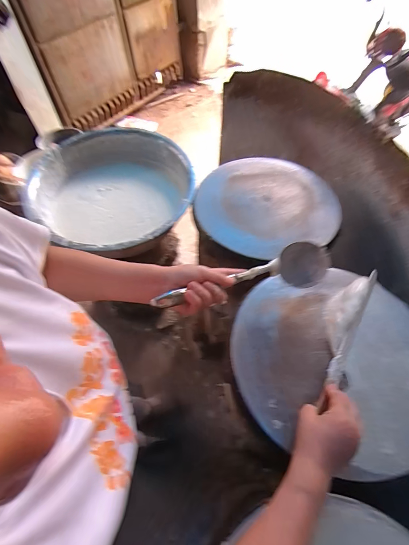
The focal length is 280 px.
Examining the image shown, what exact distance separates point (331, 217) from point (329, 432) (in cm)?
53.3

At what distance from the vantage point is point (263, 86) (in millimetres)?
957

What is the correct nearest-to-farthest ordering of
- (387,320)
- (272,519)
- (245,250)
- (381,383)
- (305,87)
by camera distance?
(272,519)
(381,383)
(387,320)
(245,250)
(305,87)

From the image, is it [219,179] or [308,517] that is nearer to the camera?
[308,517]

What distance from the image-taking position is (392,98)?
1813 mm

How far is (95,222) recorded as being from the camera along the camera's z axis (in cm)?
102.2

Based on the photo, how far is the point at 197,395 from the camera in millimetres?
1323

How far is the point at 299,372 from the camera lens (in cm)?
49.1

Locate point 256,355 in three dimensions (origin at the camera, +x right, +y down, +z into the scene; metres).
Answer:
(0.097, 0.153, 0.517)

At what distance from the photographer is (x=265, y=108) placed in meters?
0.997

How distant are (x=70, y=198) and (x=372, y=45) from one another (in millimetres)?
1520

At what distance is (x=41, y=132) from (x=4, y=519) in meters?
2.833

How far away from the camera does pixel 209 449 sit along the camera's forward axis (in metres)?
1.164

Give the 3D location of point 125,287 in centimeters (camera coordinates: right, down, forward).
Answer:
(-11.8, 2.2, 41.6)

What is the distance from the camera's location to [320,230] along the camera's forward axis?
0.700 metres

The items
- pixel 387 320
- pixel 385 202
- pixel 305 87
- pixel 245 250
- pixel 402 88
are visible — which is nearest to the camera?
pixel 387 320

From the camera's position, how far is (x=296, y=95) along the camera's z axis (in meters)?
0.932

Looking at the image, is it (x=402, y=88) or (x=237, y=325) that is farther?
(x=402, y=88)

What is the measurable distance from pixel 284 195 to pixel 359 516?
2.161 ft

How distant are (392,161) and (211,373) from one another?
1.099m

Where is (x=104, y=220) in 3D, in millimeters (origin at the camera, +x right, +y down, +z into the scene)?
(-361, -190, 1015)

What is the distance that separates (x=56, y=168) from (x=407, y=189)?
1.190m
